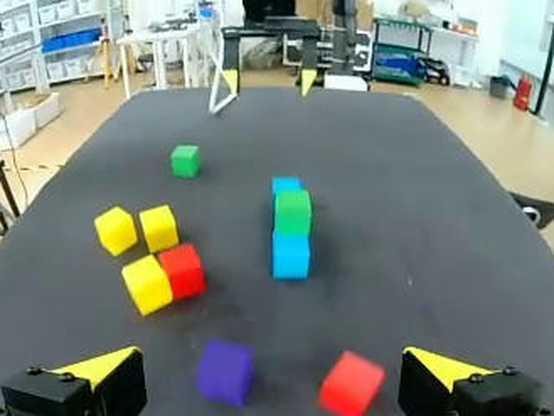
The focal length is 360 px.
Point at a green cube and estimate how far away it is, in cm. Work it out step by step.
Position in the image: (292, 202)
Edges: (292, 191), (292, 233)
Span in pixels = 233 − 191 = 42 px
Real span ≈ 3.8 cm
Distance = focal length × real span / span in pixels = 360 × 3.8 / 42 = 32.6 cm
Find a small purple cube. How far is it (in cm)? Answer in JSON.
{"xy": [224, 371], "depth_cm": 20.6}
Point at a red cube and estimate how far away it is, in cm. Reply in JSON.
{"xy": [354, 379], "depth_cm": 20.3}
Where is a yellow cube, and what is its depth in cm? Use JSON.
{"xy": [145, 278], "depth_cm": 26.6}
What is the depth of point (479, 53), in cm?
385.0
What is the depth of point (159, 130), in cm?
57.4
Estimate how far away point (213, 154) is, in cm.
49.9
